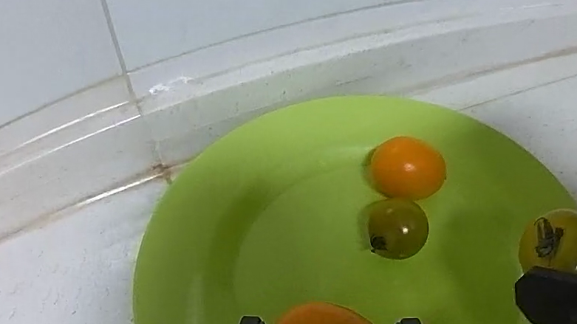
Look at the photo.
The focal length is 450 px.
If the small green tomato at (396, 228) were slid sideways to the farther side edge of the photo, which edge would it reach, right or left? left
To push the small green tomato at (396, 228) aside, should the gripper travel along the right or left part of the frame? right
